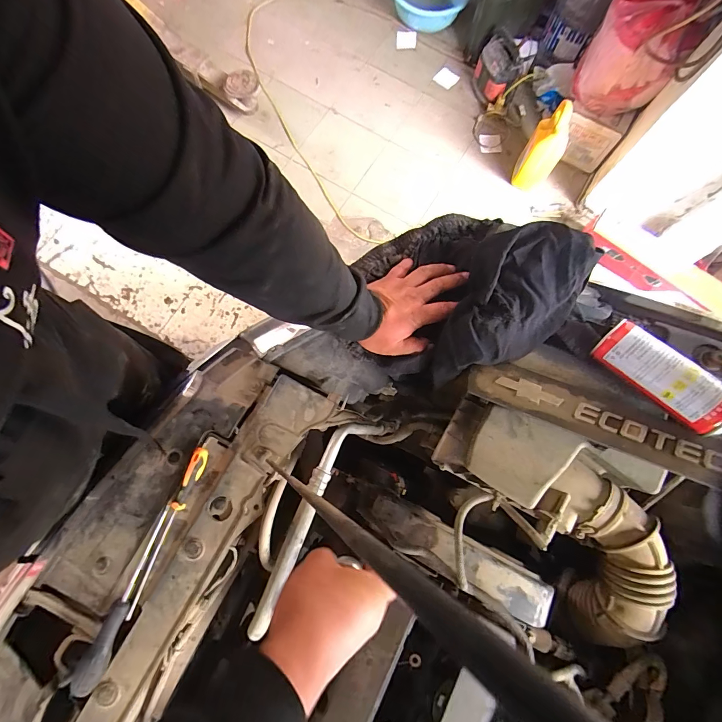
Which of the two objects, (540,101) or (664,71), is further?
(540,101)

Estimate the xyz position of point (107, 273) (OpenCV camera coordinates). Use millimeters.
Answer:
(-959, -332, 1375)

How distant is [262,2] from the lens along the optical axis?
1719mm

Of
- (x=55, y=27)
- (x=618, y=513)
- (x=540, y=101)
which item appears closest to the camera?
(x=55, y=27)

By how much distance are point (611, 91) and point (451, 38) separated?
728 millimetres

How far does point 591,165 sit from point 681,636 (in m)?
1.589

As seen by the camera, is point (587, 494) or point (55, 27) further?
point (587, 494)

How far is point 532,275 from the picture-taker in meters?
0.482

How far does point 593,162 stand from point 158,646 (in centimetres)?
194.6

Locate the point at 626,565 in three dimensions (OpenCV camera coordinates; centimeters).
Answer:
(33.3, 25.6, 45.6)

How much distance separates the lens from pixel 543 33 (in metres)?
1.508

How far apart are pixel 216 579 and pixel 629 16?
1843 millimetres

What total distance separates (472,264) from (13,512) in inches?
22.40

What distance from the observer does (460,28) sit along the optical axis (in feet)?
5.131

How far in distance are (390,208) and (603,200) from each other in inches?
32.28

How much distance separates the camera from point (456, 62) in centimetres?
159.3

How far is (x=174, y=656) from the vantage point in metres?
0.538

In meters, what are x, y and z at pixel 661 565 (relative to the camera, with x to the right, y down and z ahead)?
(0.368, 0.250, 0.446)

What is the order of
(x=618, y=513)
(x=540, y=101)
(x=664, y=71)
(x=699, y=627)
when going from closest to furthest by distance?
(x=618, y=513)
(x=699, y=627)
(x=664, y=71)
(x=540, y=101)

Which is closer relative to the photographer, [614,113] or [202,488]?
[202,488]

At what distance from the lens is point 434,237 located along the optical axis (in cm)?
56.6

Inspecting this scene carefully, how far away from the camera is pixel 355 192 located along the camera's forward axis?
4.729 ft

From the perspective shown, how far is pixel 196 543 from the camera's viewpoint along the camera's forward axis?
0.489 meters
